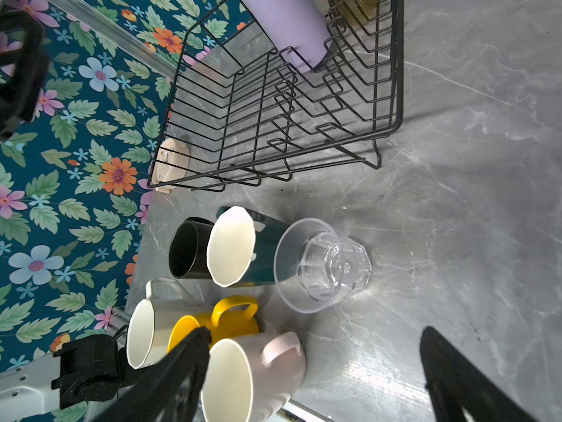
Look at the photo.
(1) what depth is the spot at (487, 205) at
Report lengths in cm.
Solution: Close to 20.5 centimeters.
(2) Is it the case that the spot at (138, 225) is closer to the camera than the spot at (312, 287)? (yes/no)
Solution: no
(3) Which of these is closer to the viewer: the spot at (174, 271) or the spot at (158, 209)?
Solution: It looks like the spot at (174, 271) is nearer.
